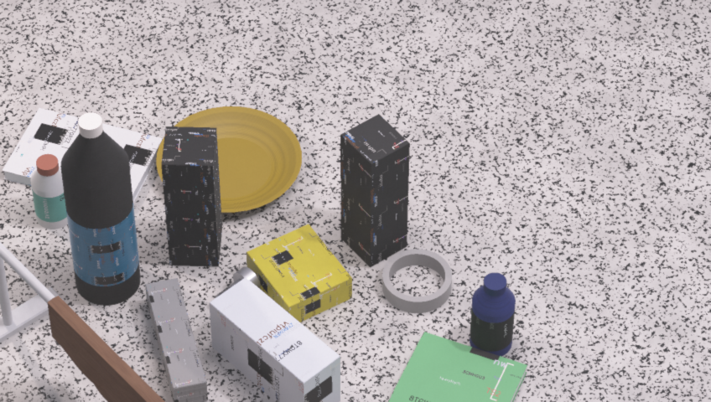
### What's the distance from my viewpoint to the point at (223, 377)?
3.14 m

### Please report the distance between the lens and the box at (192, 196).
3.17 m

### Looking at this photo, what's the depth of the bottle at (49, 193)?
3.26 m

### Is the point at (28, 378) in excess of 2 m from the lens? True or false?
true

### What's the straight distance from the point at (88, 144) over to the bottle at (49, 193)?
0.25 m

### Depth estimate for the point at (173, 248), please.
3.25 m

